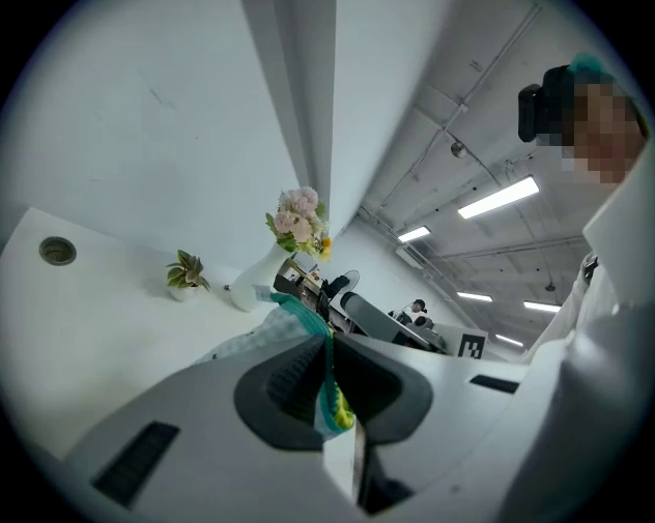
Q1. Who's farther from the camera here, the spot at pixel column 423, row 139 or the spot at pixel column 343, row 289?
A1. spot at pixel column 343, row 289

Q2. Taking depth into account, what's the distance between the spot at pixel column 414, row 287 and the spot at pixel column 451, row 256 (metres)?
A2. 1.70

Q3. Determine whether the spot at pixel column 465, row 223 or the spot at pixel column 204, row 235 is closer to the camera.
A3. spot at pixel column 204, row 235

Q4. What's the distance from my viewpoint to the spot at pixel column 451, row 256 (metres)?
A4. 3.66

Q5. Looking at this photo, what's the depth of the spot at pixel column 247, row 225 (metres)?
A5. 0.84

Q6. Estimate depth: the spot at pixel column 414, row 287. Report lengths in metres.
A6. 4.94

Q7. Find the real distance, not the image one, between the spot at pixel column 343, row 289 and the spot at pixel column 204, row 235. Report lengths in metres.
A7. 4.41

